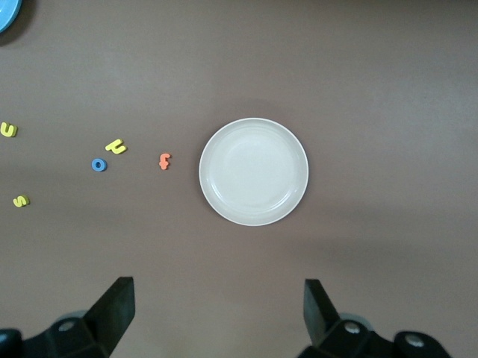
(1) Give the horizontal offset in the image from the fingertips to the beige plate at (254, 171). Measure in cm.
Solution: Roughly 4.0 centimetres to the right for the beige plate at (254, 171).
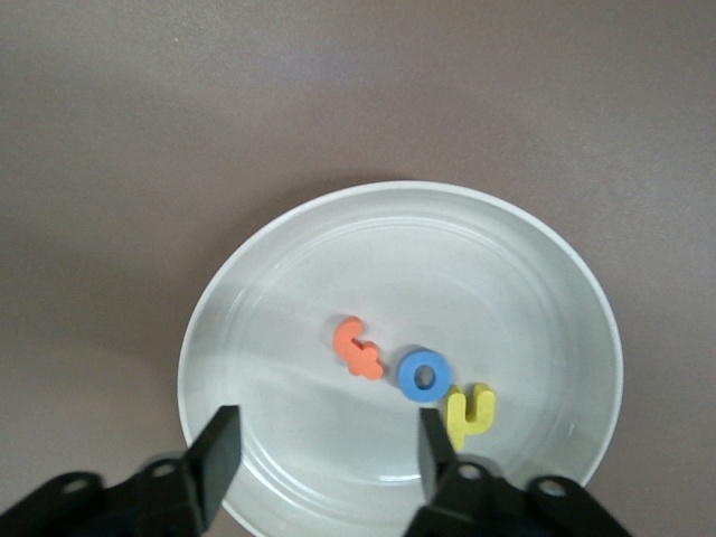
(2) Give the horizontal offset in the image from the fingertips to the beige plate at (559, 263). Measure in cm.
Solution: Roughly 9.6 centimetres to the right for the beige plate at (559, 263).
